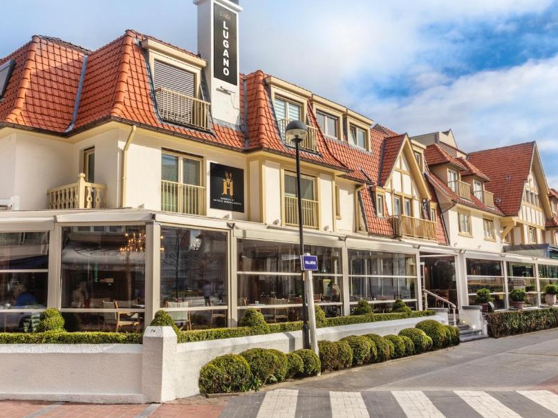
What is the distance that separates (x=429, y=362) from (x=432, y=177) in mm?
16623

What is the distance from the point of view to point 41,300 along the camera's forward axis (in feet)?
38.2

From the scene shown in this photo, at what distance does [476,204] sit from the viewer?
32.2 metres

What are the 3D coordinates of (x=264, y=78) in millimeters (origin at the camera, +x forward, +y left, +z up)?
(18980, 488, 4406)

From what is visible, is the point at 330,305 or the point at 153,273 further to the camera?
the point at 330,305

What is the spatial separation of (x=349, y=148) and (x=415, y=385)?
12780 mm

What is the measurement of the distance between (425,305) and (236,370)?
13.3m

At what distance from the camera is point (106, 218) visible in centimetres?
1160

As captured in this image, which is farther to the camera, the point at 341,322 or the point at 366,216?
the point at 366,216

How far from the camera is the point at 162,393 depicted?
1020cm

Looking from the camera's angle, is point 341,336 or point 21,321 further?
point 341,336

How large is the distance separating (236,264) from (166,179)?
3448mm

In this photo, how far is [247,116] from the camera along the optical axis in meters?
18.2

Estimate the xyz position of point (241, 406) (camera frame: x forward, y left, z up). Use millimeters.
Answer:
(9929, 649, -3446)

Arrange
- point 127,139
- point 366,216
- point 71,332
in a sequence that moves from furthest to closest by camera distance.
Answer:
point 366,216, point 127,139, point 71,332

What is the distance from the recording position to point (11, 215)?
478 inches

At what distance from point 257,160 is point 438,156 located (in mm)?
17106

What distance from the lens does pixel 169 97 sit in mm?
15553

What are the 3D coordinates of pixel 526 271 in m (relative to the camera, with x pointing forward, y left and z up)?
(29.60, -13.03, -3.31)

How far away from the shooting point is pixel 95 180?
1442 centimetres

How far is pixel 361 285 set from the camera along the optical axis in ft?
58.4

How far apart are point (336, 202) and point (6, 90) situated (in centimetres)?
1120

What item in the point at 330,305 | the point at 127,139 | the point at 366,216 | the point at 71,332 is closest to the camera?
the point at 71,332
